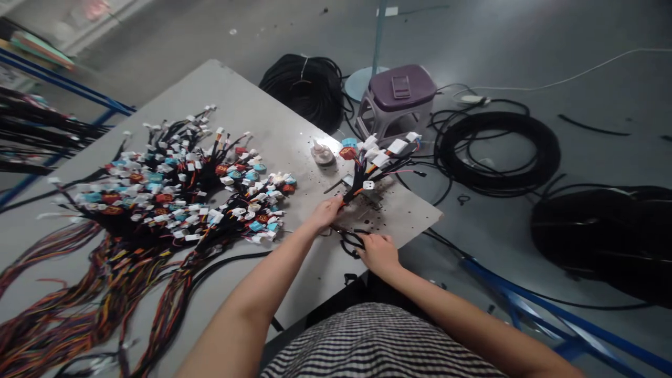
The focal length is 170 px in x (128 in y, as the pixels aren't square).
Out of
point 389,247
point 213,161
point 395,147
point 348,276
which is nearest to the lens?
point 395,147

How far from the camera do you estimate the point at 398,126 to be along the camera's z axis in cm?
138.2

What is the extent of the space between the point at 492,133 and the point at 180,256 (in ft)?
6.284

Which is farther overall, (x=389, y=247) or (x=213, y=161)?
(x=213, y=161)

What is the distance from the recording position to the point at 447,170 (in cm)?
118.2

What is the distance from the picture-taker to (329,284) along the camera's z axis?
0.465m

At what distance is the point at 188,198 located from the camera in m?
0.540

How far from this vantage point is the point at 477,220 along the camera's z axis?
1133mm

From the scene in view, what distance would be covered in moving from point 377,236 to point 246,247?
0.406 m

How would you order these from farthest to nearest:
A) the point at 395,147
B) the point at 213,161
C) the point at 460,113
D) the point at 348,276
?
the point at 460,113 > the point at 213,161 > the point at 348,276 > the point at 395,147

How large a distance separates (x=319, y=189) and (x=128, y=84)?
2347 mm

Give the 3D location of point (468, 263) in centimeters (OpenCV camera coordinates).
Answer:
(88.9, 61.6, 105.3)

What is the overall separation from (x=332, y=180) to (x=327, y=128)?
94.2cm

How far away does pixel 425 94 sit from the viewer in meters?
0.794

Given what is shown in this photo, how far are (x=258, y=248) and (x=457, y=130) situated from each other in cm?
155.1

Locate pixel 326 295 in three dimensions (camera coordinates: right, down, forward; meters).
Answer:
(-0.006, 0.388, 0.462)

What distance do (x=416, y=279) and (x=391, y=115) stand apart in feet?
3.262

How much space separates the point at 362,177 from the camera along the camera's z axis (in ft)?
1.202

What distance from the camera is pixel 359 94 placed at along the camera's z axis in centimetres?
141.2

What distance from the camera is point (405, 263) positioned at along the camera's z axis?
3.985 ft

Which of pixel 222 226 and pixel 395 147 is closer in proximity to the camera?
pixel 395 147

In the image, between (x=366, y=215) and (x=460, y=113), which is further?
(x=460, y=113)

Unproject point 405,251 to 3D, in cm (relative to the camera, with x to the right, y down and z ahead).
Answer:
(56.6, 58.3, 120.7)
